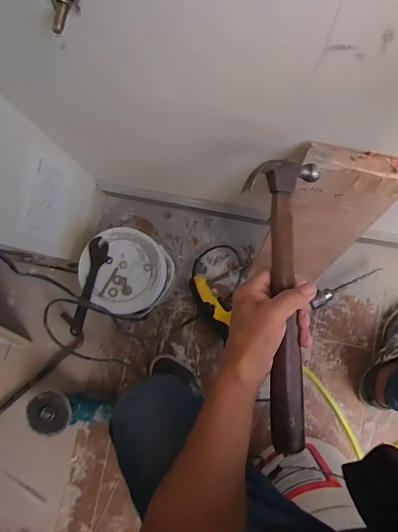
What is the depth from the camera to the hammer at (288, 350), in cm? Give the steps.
Edges: (292, 161), (277, 453)
True size across the line of sight ≈ 32.5 cm
Size in the image = √((292 − 277)² + (453 − 161)²) = 292 px
Focal length ≈ 360 px
Distance from the camera = focal length × true size / size in the image = 360 × 32.5 / 292 = 40.1 cm
